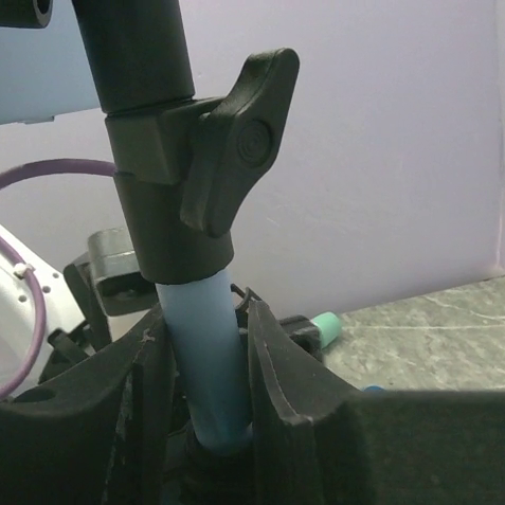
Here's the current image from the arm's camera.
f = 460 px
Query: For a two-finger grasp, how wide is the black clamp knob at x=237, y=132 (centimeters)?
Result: around 1.9 cm
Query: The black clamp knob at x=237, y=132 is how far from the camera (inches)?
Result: around 3.8 in
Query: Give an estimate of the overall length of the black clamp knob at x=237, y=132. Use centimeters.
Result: around 4.5 cm
